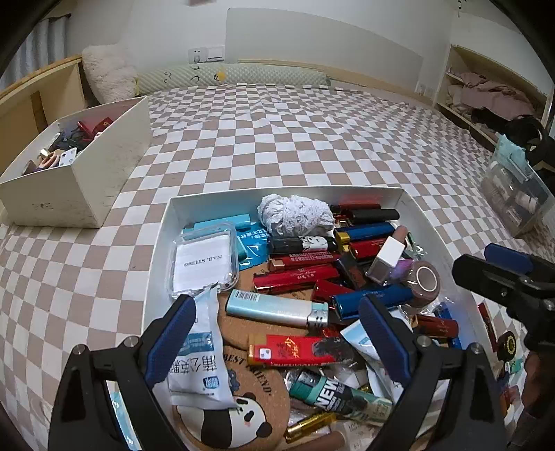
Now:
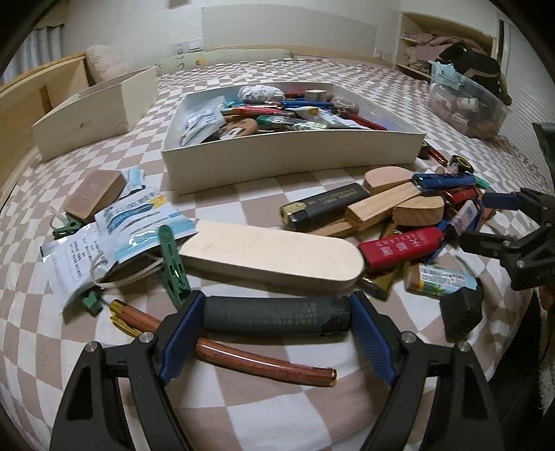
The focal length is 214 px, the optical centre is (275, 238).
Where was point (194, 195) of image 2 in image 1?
out of view
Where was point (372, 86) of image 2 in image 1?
[426, 153]
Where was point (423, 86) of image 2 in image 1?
[466, 139]
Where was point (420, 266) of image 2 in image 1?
out of view
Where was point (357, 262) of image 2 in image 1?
out of view
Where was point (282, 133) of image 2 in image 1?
out of view
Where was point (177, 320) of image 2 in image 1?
on the gripper
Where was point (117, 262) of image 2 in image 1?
out of view
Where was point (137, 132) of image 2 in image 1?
[108, 240]
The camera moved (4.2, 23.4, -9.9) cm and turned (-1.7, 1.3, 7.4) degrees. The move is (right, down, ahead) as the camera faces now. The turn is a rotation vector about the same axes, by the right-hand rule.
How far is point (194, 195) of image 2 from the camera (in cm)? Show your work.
Match in image 1: out of view, so can't triangulate
Estimated depth ≈ 18.7 cm
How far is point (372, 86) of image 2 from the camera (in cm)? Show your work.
Match in image 1: (426, 153)
Lens distortion: too large to triangulate
Estimated depth ≈ 57.6 cm
